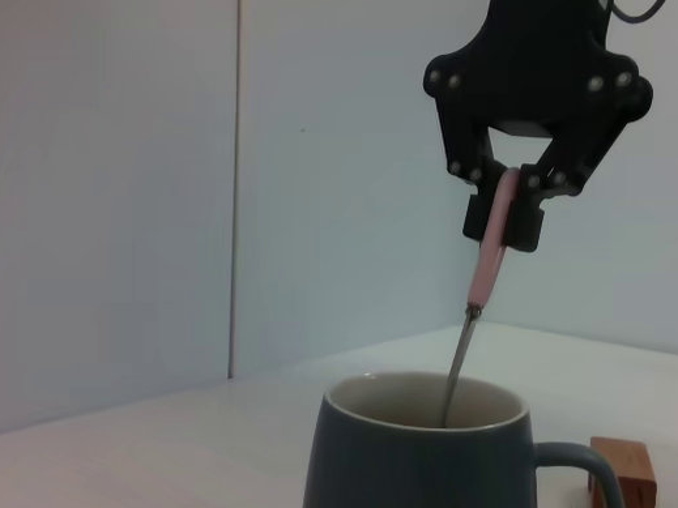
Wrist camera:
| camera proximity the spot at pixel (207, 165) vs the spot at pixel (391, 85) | the spot at pixel (207, 165) |
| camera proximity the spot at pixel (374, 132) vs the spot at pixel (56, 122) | the spot at pixel (56, 122) |
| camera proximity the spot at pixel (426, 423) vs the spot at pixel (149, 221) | the spot at pixel (426, 423) |
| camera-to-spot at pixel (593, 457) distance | 29.6 centimetres |
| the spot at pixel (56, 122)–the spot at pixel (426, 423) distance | 34.8 centimetres |
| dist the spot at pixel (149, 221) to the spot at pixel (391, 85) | 33.7 centimetres |
